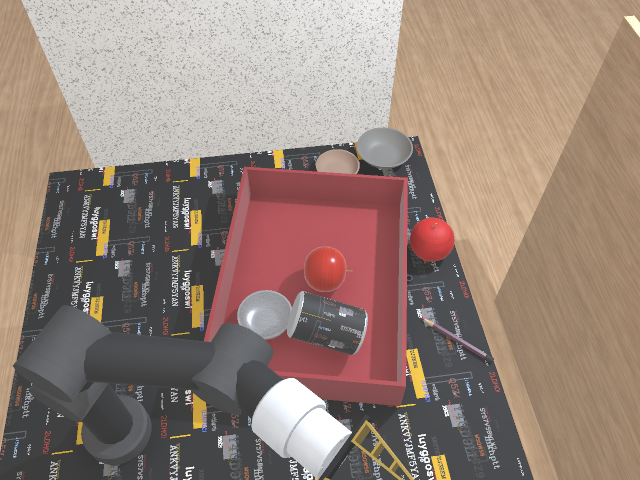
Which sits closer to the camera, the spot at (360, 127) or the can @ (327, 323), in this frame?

the can @ (327, 323)

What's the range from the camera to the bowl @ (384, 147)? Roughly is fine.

4 ft

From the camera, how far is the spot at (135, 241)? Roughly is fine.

4 ft

